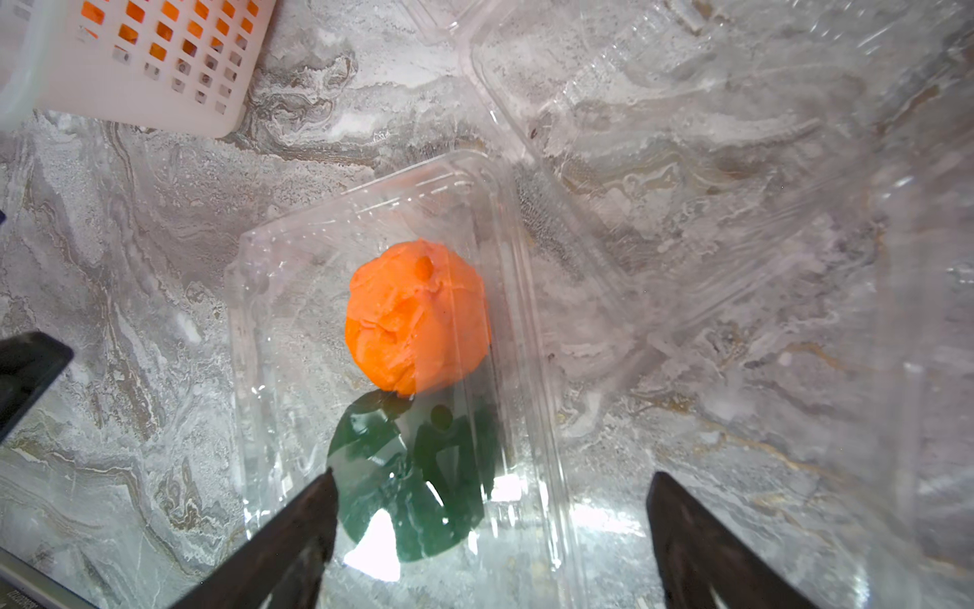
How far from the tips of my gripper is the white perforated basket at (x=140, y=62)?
Roughly 10.4 in
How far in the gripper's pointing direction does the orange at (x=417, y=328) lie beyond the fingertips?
Roughly 2.1 in
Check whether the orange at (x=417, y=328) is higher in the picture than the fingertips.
Yes
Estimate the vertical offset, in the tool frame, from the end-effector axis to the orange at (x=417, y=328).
Up by 0.7 in
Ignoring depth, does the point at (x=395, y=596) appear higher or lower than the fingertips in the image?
Lower
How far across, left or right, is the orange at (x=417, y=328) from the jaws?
Left by 1.1 in
